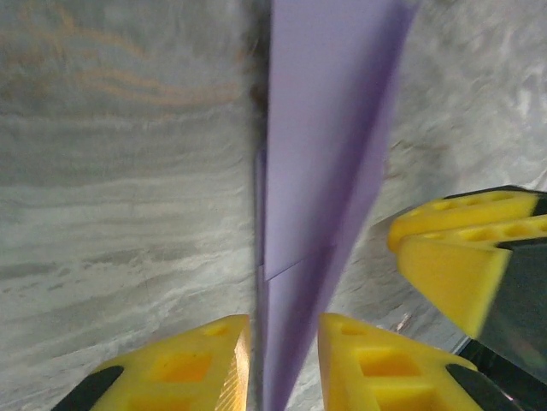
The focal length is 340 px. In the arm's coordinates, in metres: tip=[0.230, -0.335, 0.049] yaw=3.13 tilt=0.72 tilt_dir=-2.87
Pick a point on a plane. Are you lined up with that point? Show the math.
Plane: pixel (329, 128)
Spot straight below the gripper: (220, 286)
Error right in the image ≈ 0.051 m
Error up in the image ≈ 0.053 m
Image right, in the arm's axes = (cos(yaw), sin(yaw)) = (cos(3.13), sin(3.13)) = (-1.000, 0.012)
Image up, in the arm's axes = (-sin(yaw), cos(yaw)) = (-0.012, -1.000)
Move = error right * image right + error up * image up = 0.051 * (-1.000, 0.012) + 0.053 * (-0.012, -1.000) = (-0.052, -0.052) m
Goal = tip + move = (0.230, -0.335) + (-0.052, -0.052) = (0.178, -0.387) m
Distance to move = sqrt((-0.052)^2 + (-0.052)^2) = 0.074 m
Lined up (within 0.02 m)? 0.074 >= 0.02, so no
